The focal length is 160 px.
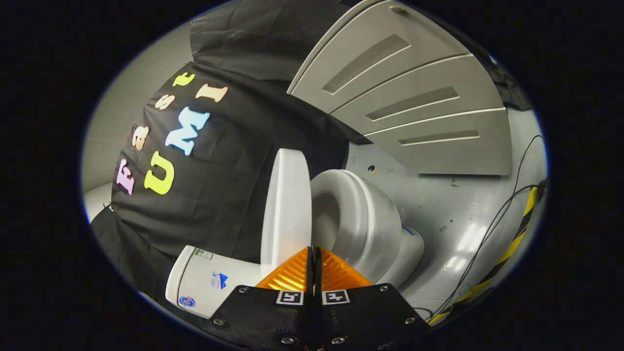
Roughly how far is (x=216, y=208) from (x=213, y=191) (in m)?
0.131

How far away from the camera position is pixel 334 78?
22.6cm

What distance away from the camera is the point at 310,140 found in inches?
42.34

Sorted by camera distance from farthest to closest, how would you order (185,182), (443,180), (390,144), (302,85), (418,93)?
(185,182)
(443,180)
(390,144)
(302,85)
(418,93)

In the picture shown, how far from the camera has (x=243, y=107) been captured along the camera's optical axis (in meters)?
0.940

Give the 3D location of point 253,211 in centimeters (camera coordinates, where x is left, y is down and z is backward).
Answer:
(41.1, 22.3, -96.6)

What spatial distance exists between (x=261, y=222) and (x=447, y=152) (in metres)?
1.045

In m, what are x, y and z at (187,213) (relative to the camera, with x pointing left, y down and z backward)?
(0.912, 0.253, -0.830)

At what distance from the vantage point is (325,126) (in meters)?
1.096

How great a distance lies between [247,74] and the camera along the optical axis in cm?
77.0

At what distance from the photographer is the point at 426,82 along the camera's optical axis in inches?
5.68

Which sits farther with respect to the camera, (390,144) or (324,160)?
(324,160)

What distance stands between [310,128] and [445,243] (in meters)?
1.079

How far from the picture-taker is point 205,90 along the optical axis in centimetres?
84.0

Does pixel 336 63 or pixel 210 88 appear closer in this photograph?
pixel 336 63

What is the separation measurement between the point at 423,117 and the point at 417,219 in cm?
42.7

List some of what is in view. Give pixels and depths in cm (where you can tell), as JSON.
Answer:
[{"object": "grey cabinet", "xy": [405, 98], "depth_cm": 20.4}, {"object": "seat", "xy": [350, 214]}, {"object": "grey floor", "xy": [453, 205], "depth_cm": 37.2}, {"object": "yellow-and-black striped tape", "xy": [512, 246]}]

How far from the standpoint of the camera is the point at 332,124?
1.074 m
